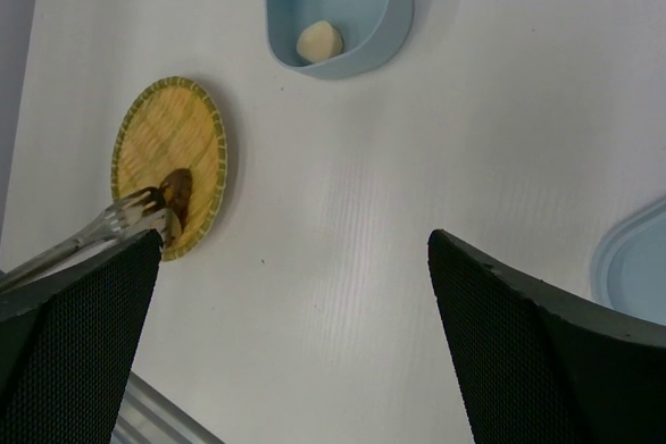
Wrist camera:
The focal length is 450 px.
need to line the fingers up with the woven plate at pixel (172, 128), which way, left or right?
left
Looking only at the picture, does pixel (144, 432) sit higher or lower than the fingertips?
lower
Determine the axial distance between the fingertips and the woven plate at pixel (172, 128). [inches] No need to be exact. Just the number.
10
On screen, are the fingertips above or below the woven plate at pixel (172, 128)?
below
